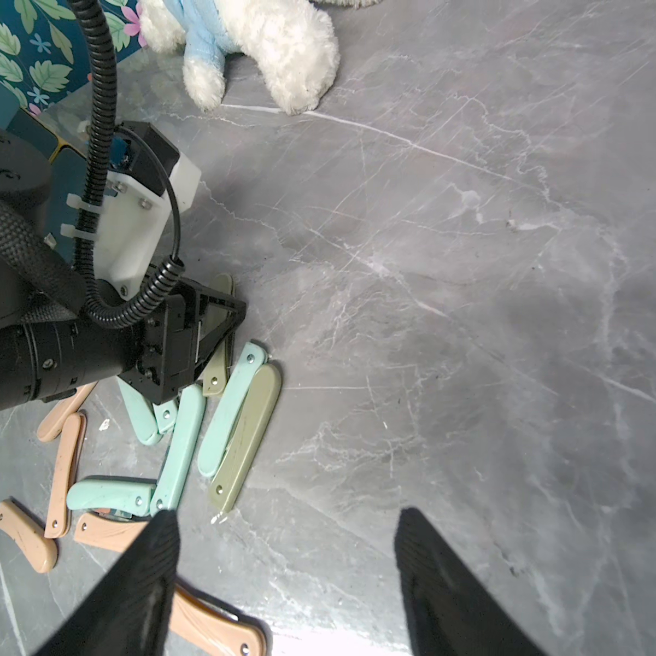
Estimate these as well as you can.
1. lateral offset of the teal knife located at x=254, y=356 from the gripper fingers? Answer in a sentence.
With respect to the gripper tips, the lateral displacement of the teal knife located at x=254, y=356 is 18 mm left.
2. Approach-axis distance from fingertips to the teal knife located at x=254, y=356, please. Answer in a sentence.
Along where the gripper points, the separation between its tips and the teal knife located at x=254, y=356 is 177 mm.
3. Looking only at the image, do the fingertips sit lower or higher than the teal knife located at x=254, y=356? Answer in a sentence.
In the image, the fingertips appear lower than the teal knife located at x=254, y=356.
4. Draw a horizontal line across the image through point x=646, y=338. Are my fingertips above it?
No.
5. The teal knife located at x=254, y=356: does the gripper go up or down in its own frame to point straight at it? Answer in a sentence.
In the end effector's frame, the vertical direction toward the teal knife located at x=254, y=356 is down.
